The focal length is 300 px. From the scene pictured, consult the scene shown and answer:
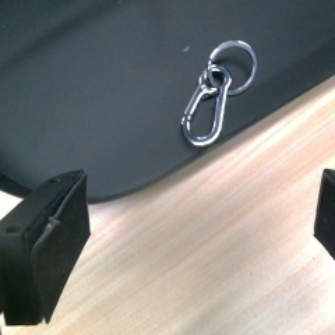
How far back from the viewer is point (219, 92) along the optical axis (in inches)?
7.00

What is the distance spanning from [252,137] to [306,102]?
41 mm

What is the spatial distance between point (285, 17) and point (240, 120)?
0.072 meters

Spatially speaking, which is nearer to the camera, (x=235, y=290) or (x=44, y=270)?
(x=44, y=270)

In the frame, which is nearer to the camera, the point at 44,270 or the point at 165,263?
the point at 44,270

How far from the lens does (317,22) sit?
18.6 centimetres

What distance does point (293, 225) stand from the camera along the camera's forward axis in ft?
0.591

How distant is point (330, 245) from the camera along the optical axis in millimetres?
91

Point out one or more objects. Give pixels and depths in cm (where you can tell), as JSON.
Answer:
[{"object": "key ring", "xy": [233, 59]}, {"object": "small silver clip", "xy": [201, 116], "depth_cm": 17.8}, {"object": "black oval tray", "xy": [17, 89], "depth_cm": 17.3}]

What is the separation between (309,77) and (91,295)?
182mm

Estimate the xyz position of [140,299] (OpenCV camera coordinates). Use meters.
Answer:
(-0.015, 0.075, 0.172)

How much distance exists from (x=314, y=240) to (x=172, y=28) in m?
0.153

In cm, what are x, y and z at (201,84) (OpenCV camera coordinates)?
(2.0, -4.9, 17.9)

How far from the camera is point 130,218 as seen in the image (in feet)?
0.570

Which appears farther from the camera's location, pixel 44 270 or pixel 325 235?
pixel 325 235

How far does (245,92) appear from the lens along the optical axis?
0.592ft

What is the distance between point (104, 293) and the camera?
17.1 centimetres

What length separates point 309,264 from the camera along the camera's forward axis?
180 mm
